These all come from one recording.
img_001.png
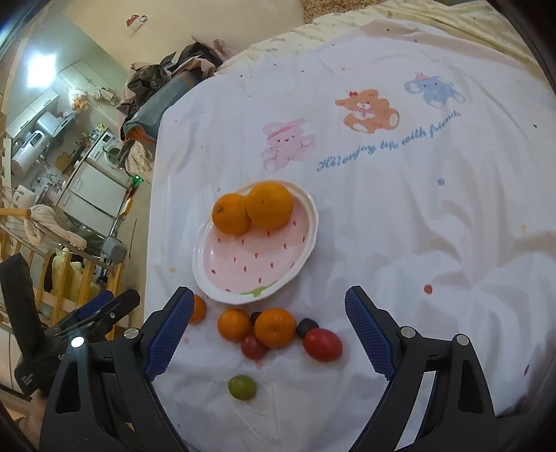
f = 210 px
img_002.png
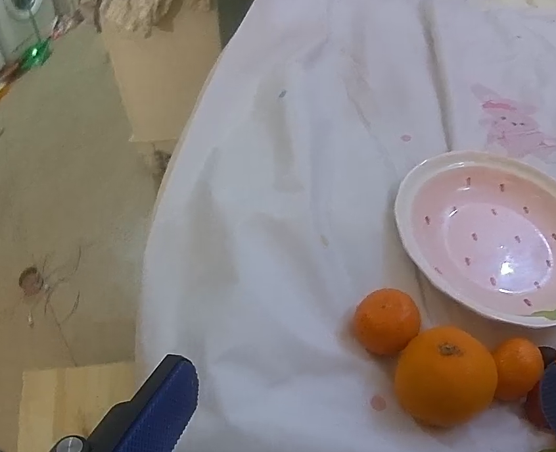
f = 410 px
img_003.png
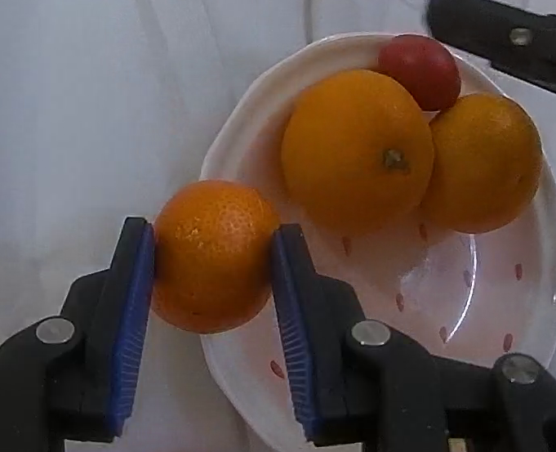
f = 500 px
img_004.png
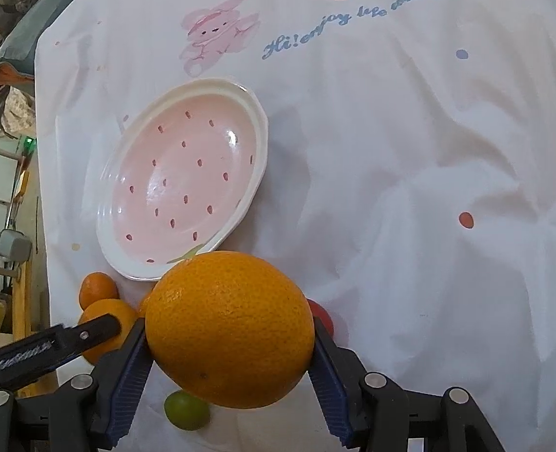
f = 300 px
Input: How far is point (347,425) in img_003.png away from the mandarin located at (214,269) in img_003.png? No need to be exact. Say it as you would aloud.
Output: six centimetres
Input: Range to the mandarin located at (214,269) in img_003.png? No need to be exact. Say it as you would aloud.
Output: twelve centimetres
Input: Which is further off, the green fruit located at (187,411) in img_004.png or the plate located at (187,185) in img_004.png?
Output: the plate
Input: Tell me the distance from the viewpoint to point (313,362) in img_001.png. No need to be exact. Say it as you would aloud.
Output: eighteen centimetres
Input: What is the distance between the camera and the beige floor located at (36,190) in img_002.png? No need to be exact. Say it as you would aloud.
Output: one hundred twenty centimetres
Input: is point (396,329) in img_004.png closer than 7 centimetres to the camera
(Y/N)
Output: N
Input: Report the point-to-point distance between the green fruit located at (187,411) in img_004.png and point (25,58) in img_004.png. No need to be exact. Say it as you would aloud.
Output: sixty-five centimetres
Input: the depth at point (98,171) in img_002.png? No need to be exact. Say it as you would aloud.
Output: one hundred twenty centimetres
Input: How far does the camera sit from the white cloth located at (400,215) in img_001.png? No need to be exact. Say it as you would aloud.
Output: twenty-one centimetres
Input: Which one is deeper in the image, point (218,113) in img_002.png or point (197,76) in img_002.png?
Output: point (197,76) in img_002.png
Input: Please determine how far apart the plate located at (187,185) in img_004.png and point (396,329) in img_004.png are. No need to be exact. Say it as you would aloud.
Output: twenty-one centimetres
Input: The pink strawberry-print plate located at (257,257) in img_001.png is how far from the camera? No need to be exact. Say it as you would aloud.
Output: thirty centimetres
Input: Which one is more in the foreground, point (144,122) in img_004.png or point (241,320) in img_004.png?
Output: point (241,320) in img_004.png
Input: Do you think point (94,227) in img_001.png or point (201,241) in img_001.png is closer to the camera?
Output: point (201,241) in img_001.png
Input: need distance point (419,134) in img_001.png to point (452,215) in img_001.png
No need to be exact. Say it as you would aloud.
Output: fourteen centimetres
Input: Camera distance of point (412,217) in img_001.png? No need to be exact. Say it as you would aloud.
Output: twenty centimetres
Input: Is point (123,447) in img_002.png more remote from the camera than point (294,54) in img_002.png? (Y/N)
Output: N
